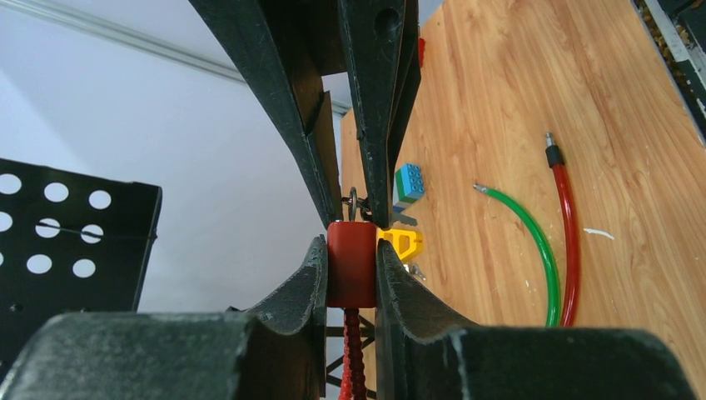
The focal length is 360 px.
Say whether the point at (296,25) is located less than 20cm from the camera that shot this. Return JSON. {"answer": true}
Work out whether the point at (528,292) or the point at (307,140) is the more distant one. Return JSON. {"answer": "point at (528,292)"}
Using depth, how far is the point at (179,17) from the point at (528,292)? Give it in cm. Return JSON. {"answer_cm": 89.2}
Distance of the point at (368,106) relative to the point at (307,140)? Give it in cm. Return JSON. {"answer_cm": 2.6}
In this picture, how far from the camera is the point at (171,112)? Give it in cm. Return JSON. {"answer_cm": 83.8}
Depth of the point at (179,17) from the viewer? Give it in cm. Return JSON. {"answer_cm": 80.8}
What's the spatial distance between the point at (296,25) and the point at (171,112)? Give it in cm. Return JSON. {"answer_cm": 83.0}
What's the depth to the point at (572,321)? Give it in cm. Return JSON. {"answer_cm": 39.6}
